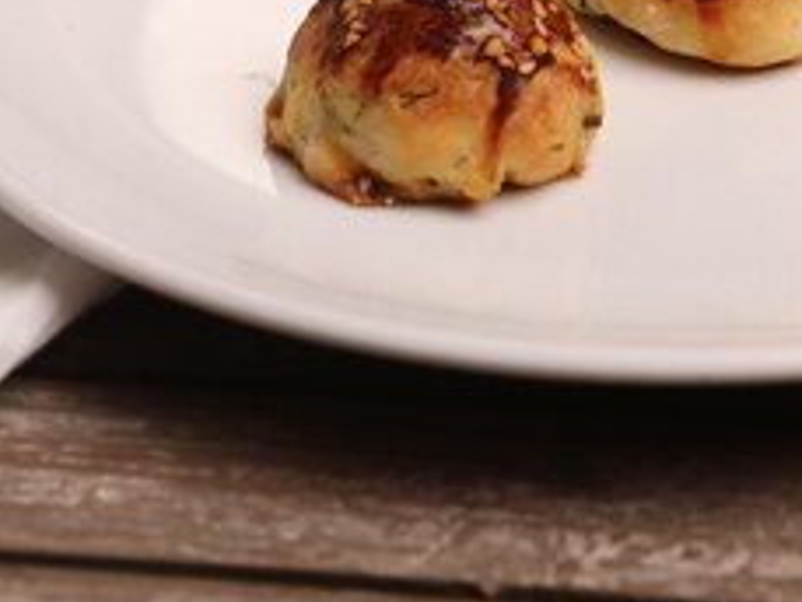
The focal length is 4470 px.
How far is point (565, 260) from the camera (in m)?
0.72
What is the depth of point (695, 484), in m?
0.69
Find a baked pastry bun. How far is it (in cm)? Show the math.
Position in the image: (436, 78)
Opposite edges: (274, 92), (593, 64)
Apparent size = √((593 - 274)² + (92 - 64)²) = 320 px
Physical size ≈ 5.3 cm
Depth = focal length · physical size / apparent size = 4470 · 5.3 / 320 = 74.0 cm
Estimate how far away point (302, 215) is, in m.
0.73
